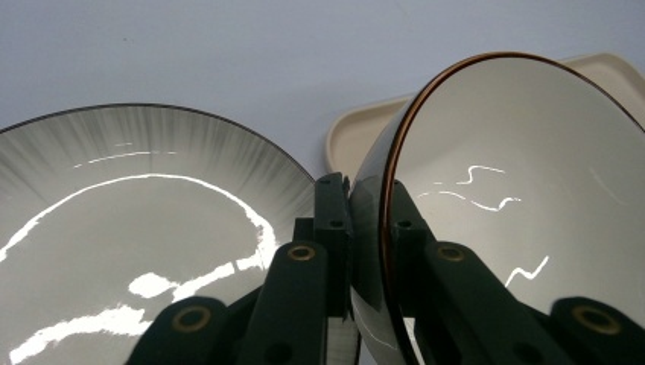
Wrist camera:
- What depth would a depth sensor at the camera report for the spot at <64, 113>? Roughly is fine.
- 14 cm.
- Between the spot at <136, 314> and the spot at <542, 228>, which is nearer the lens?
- The spot at <542, 228>.
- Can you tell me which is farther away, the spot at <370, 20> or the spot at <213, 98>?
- The spot at <370, 20>.
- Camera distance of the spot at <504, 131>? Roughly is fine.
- 11 cm.
